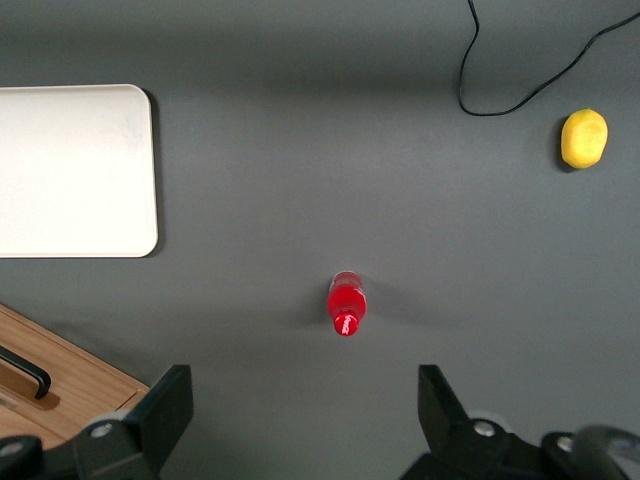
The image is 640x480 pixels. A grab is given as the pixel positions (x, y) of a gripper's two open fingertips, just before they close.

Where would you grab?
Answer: [[577, 171], [579, 107]]

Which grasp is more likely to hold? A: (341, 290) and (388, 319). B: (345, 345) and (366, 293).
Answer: B

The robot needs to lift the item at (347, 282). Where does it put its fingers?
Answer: [[323, 298], [370, 332]]

